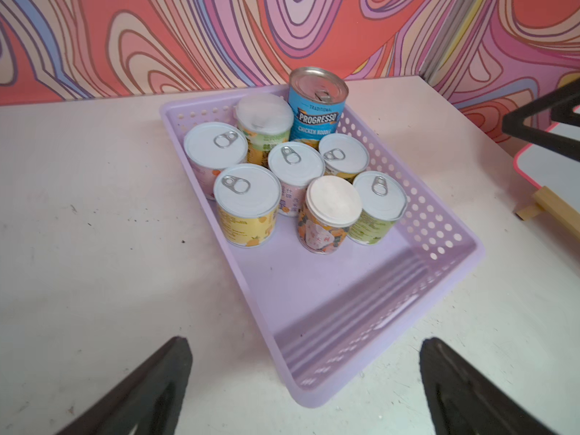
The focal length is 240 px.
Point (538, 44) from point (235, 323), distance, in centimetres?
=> 78.7 centimeters
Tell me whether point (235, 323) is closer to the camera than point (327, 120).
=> yep
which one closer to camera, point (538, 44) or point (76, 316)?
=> point (76, 316)
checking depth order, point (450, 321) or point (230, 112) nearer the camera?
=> point (450, 321)
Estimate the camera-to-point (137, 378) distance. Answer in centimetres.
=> 7.8 centimeters
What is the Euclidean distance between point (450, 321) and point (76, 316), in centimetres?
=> 40.5 centimeters
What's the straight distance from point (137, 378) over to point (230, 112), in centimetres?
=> 33.0 centimeters
